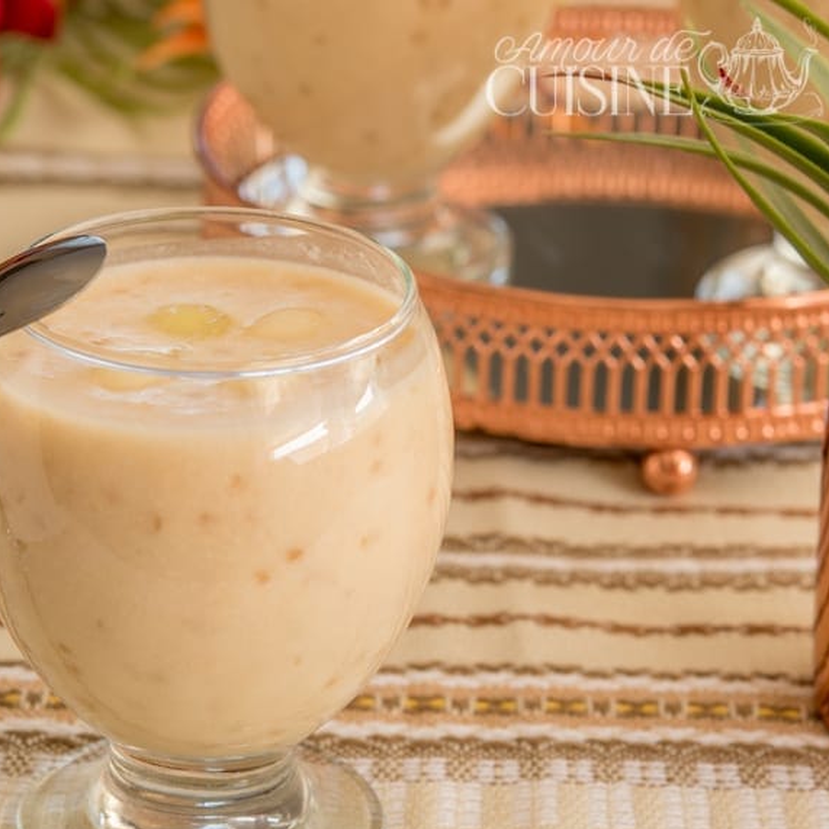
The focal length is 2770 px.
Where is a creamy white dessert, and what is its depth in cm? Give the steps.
Pixel: (208, 497)
Edges: (95, 723), (325, 270)
Apparent size = √((325 − 95)² + (723 − 270)²) = 508 px
Real size ≈ 8.5 cm
Depth = focal length × real size / apparent size = 2770 × 8.5 / 508 = 46.3 cm
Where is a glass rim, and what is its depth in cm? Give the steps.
Pixel: (260, 366)
Edges: (28, 325), (417, 302)
Apparent size = √((417 − 28)² + (325 − 302)²) = 390 px
Real size ≈ 6.6 cm
Depth = focal length × real size / apparent size = 2770 × 6.6 / 390 = 46.9 cm
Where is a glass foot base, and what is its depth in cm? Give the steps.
Pixel: (392, 221)
Edges: (244, 177), (511, 259)
Apparent size = √((511 − 244)² + (259 − 177)²) = 279 px
Real size ≈ 7.0 cm
Depth = focal length × real size / apparent size = 2770 × 7.0 / 279 = 69.5 cm
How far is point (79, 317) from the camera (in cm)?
48.1
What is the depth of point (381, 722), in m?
0.53
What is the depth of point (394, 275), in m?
0.49
